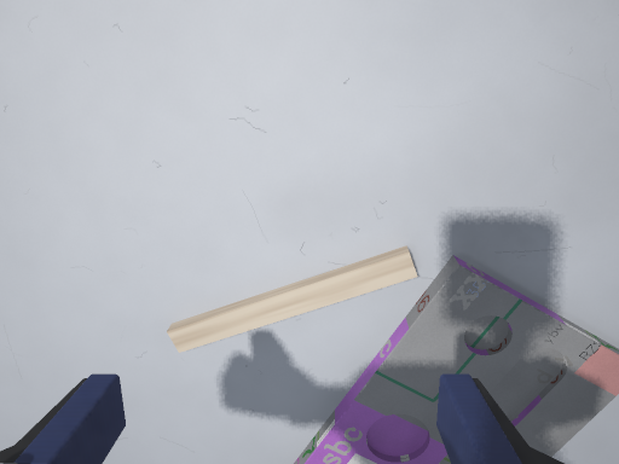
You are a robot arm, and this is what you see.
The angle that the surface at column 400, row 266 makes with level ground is 0°.
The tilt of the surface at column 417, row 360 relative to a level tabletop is 0°.
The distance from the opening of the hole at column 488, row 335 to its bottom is 5 millimeters.
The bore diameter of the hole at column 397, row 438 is 32 millimeters.
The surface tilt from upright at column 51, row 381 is 90°.
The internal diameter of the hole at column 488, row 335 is 21 millimeters.
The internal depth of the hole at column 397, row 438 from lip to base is 4 millimeters.
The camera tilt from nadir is 21°.
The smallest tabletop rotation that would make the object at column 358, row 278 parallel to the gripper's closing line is 21°.
